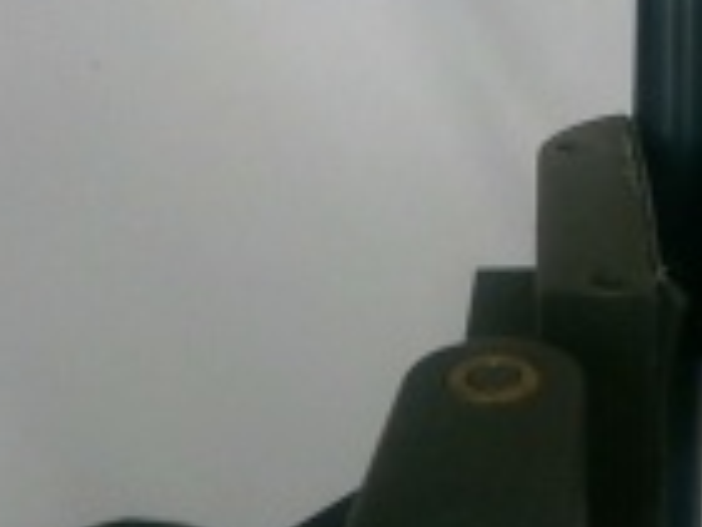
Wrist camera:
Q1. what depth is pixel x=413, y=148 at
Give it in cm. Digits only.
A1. 17.0

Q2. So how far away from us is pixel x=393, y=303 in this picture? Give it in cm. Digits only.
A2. 16.7

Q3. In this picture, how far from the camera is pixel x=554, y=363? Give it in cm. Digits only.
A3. 7.0

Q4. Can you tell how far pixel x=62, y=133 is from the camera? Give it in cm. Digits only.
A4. 18.6

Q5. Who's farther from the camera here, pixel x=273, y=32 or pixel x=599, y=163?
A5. pixel x=273, y=32

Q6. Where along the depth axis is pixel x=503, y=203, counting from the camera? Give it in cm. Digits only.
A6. 16.5

